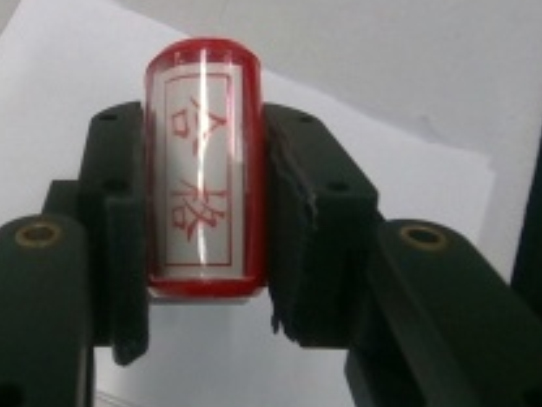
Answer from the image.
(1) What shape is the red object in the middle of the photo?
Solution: It is a short cylinder with rounded edges.
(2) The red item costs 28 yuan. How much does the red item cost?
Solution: 28 yuan
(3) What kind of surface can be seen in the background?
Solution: It is a plain, pale grey surface with a sheet of white paper on it.
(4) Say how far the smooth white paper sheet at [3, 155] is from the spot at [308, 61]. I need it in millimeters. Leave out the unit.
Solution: 98
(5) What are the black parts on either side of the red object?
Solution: The jaws of a gripper
